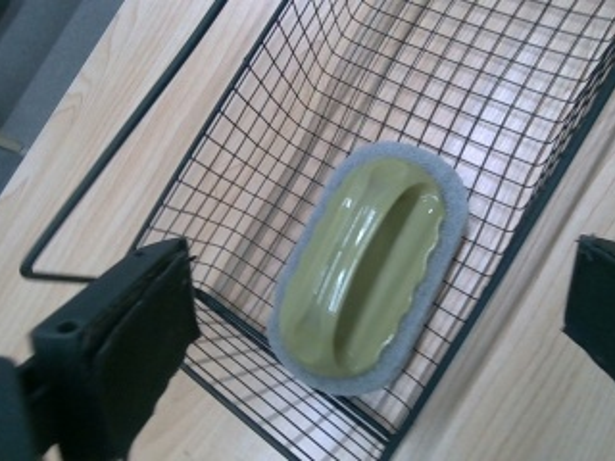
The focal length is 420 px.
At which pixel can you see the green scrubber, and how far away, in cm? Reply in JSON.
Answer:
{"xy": [368, 264], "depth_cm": 19.5}

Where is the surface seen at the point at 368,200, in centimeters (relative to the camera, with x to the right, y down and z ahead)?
(2.9, -1.4, 19.6)

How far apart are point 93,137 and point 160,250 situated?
0.978 feet

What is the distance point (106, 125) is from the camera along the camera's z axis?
0.33 meters

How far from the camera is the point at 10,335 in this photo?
12.90 inches

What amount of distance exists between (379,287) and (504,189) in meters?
0.09

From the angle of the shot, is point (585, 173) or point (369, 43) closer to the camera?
point (585, 173)

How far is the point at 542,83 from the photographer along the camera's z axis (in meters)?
0.22

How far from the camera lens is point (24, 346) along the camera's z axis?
321 mm

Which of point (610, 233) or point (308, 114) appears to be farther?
point (308, 114)

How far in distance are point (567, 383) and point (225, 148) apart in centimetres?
23.3

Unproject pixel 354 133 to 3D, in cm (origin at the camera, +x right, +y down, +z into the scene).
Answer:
(2.9, -6.0, 25.5)

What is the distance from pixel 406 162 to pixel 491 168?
5.7 centimetres

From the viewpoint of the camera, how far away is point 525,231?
135mm

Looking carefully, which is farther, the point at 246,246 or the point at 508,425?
the point at 246,246

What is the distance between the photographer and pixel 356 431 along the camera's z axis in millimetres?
224

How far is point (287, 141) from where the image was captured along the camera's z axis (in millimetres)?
262

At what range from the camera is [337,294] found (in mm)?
191
